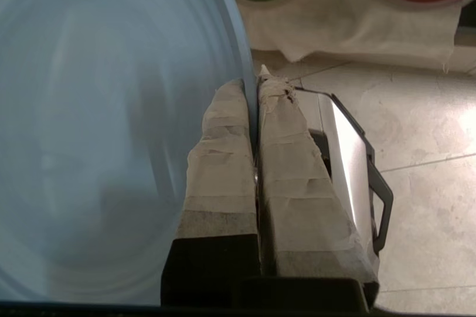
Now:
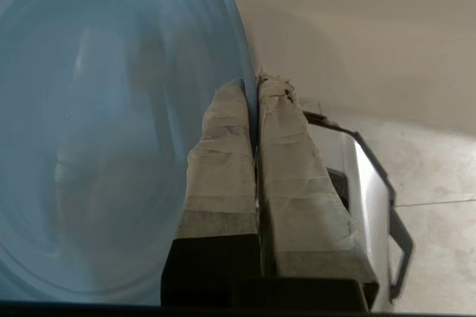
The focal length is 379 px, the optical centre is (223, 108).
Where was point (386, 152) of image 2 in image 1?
[366, 121]
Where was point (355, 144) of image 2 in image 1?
[333, 105]
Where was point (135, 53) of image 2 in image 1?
out of view
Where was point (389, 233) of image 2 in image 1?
[369, 188]
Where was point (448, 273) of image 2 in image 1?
[433, 233]
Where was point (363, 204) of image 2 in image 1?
[341, 157]
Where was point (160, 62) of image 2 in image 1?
out of view
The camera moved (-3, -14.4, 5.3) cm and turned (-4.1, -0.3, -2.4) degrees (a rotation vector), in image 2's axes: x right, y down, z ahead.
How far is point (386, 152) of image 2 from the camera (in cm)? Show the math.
In image 1: (366, 121)
Lens distortion: small
With the camera's turn undone = (366, 121) rotated by (4.1, 0.3, 2.4) degrees = (368, 100)
Parallax in y = 100 - 152 = -52 px
Pixels from centre = 100 - 108 = -8 px
Depth = (focal length × move down - pixels from centre × move ahead) / parallax = (379 × (-14.4) - (-8) × 5.3) / (-52) = (-5457.6 - (-42.4)) / (-52) = -5415.2 / (-52) = 104.1 cm
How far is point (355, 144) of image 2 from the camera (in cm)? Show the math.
In image 1: (333, 105)
Lens distortion: small
With the camera's turn undone = (333, 105) rotated by (4.1, 0.3, 2.4) degrees = (336, 82)
Parallax in y = 82 - 144 = -62 px
Pixels from centre = 82 - 108 = -26 px
Depth = (focal length × move down - pixels from centre × move ahead) / parallax = (379 × (-14.4) - (-26) × 5.3) / (-62) = (-5457.6 - (-137.8)) / (-62) = -5319.8 / (-62) = 85.8 cm
